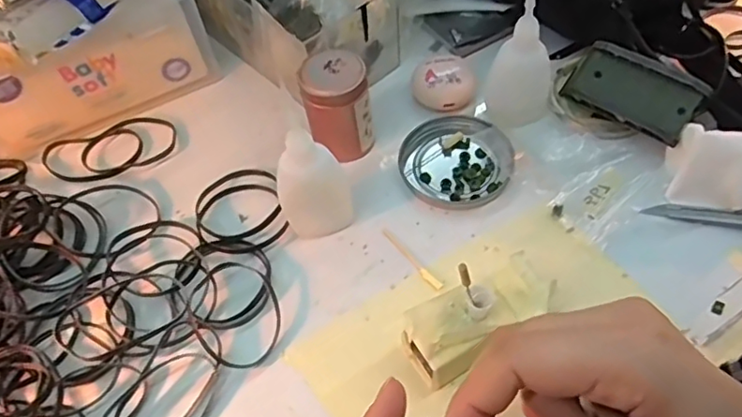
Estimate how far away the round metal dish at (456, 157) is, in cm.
40.8
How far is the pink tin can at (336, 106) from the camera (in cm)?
39.7
